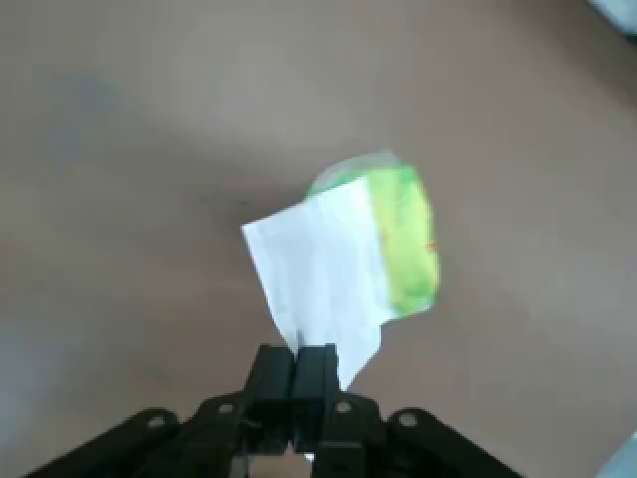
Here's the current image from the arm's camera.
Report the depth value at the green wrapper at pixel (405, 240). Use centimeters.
33.3

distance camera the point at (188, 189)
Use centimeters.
34.2

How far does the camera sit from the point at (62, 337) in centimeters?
35.9

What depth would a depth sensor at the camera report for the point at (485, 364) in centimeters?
42.2

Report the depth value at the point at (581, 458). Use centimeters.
47.0

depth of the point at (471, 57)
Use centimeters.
34.4

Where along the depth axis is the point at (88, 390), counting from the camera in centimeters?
37.4

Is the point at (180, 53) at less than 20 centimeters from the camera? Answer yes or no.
no

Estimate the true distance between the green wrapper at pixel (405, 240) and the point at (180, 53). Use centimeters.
24.5

